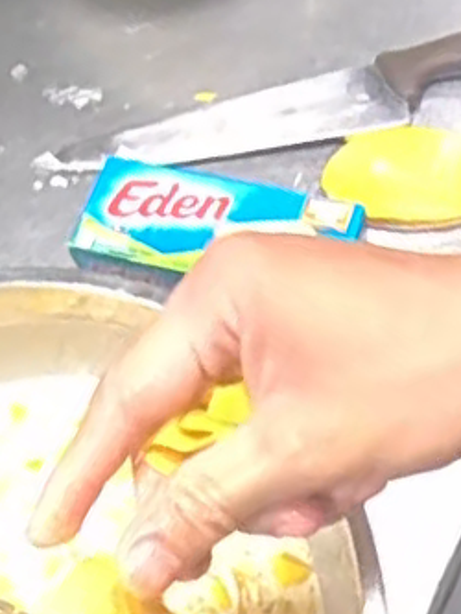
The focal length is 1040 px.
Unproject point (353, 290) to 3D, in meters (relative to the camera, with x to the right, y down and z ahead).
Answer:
(0.032, -0.004, 0.274)

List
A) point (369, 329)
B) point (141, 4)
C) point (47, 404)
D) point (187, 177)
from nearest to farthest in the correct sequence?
point (369, 329), point (47, 404), point (187, 177), point (141, 4)

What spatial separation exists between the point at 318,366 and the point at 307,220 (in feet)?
0.976

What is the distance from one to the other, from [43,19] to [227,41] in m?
0.135

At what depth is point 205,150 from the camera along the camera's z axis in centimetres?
66.6

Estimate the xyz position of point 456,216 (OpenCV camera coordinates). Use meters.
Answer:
(0.132, -0.053, 0.601)

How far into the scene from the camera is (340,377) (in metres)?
0.273

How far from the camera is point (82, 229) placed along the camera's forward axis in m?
0.586

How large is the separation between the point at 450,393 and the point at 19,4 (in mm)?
555

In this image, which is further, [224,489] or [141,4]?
[141,4]

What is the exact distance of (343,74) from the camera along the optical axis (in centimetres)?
64.7

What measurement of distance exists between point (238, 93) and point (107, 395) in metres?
0.409

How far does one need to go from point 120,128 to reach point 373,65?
0.167m

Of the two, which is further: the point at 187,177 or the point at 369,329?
the point at 187,177

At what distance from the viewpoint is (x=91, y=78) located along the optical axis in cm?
69.4

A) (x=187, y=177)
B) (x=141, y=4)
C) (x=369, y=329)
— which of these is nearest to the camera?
(x=369, y=329)

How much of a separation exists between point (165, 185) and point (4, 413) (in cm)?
15.3

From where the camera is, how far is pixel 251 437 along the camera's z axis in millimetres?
286

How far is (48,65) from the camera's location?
27.63 inches

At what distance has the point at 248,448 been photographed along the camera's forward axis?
0.285 metres

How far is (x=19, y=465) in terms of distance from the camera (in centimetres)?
52.2

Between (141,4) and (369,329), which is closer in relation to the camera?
(369,329)

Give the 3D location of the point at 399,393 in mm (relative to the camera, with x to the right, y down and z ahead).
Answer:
(44, 22, 272)
